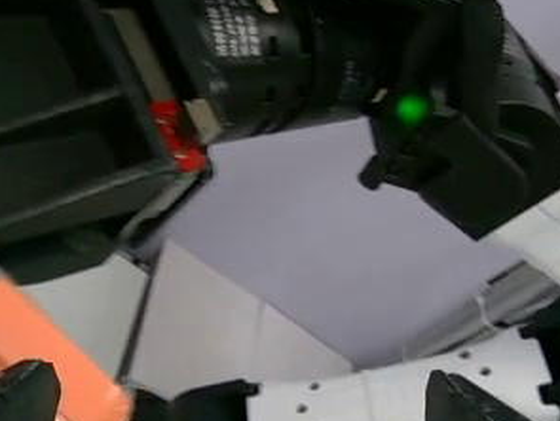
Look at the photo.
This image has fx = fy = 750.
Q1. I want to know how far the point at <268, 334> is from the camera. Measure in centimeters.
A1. 80.1 cm

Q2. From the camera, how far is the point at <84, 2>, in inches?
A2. 7.3 in

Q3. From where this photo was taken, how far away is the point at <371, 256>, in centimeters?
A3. 77.2 cm

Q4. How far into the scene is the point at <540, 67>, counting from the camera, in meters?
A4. 0.314 m

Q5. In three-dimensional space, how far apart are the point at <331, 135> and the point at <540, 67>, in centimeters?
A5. 38.0 cm

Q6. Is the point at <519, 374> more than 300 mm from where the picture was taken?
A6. Yes

